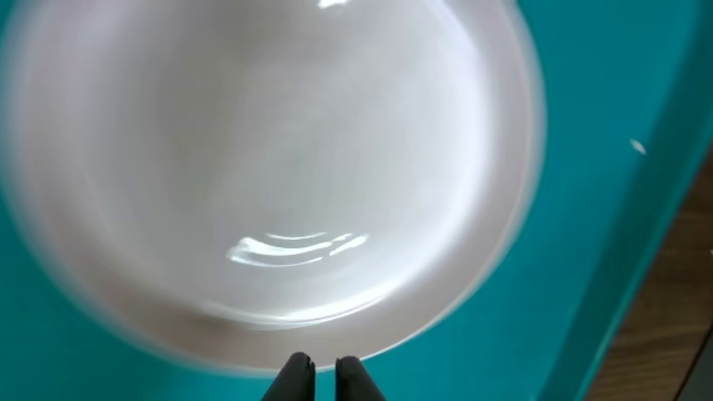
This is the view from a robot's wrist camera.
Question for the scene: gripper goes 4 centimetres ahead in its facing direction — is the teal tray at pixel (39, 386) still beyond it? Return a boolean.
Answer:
True
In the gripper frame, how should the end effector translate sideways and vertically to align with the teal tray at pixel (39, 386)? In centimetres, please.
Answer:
left: 14.9; down: 9.6
